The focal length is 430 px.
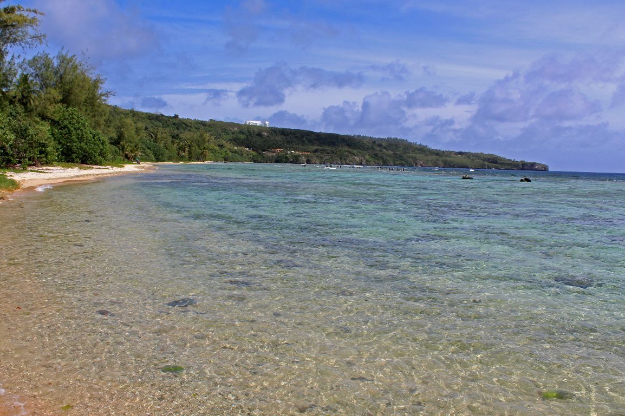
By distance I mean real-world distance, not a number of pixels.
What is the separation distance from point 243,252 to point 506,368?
664cm

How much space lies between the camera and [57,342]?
16.4 feet

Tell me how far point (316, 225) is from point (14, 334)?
35.3ft

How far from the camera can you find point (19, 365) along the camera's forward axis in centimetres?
441

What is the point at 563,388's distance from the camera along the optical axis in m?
4.48

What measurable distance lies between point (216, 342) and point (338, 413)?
196cm

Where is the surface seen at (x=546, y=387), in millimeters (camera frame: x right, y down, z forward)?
(2417, 1863, 4487)

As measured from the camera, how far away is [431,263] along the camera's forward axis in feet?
31.8

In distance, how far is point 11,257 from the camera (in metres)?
8.79

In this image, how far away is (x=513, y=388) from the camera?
445 cm

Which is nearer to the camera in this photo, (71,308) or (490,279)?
(71,308)

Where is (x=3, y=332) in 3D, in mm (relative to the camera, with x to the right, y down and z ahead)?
(-3792, 1530, 5151)

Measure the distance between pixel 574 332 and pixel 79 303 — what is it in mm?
7108

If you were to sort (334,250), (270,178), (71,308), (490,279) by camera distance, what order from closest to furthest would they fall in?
(71,308)
(490,279)
(334,250)
(270,178)

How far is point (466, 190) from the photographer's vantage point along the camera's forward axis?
4116 cm

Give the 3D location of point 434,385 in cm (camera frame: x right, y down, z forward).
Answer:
(126, 185, 447)

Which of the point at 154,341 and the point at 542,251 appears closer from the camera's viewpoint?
the point at 154,341

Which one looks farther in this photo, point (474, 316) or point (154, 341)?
point (474, 316)

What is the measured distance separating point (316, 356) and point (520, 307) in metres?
3.77

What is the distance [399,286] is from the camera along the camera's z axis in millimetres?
7793

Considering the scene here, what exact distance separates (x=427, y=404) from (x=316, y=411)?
108cm

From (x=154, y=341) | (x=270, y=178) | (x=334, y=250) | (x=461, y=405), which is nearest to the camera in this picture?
(x=461, y=405)

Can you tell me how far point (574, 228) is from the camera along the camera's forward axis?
16.2 m
